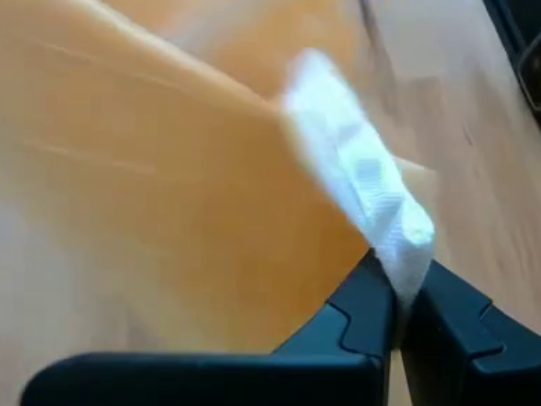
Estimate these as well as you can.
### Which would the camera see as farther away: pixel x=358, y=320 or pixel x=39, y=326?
pixel x=39, y=326

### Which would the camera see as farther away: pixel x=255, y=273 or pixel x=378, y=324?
pixel x=255, y=273

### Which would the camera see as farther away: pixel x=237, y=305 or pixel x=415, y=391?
pixel x=237, y=305

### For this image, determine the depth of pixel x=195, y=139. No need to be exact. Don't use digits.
nineteen centimetres

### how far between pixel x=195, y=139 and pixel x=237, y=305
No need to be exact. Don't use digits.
seven centimetres

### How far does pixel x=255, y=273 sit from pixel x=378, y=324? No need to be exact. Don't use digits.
thirteen centimetres

